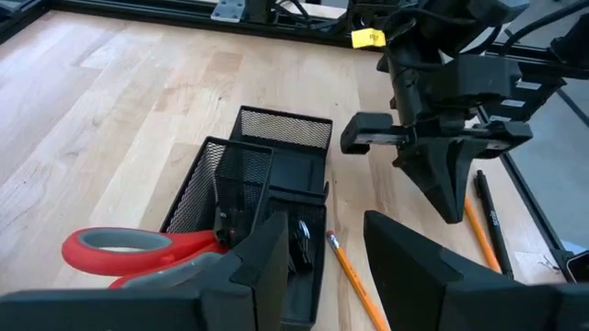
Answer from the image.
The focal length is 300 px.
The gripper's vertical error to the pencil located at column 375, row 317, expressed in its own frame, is 5.7 inches down.
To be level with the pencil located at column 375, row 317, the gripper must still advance 3.6 inches.
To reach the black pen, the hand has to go right.
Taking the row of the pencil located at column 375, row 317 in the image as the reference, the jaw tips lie above it.
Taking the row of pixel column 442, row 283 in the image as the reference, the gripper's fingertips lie above it.
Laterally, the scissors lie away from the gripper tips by 2.9 inches to the left.
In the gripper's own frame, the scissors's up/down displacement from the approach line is 1.4 inches down.
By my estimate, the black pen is 13.7 inches from the camera.
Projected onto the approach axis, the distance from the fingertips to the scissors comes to 1.0 inches.
